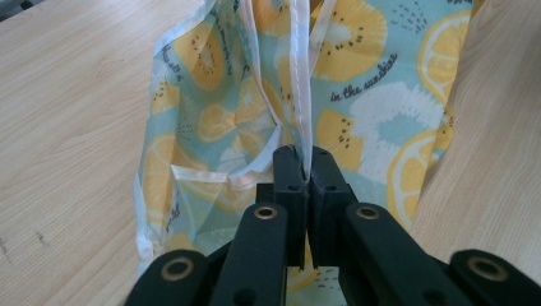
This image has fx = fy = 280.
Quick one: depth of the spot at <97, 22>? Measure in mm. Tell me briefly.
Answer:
The camera is 334 mm from the spot at <97, 22>.
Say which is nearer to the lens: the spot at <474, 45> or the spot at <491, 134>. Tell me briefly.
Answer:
It looks like the spot at <491, 134> is nearer.
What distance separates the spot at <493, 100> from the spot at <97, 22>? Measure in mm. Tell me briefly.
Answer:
Approximately 429 mm.
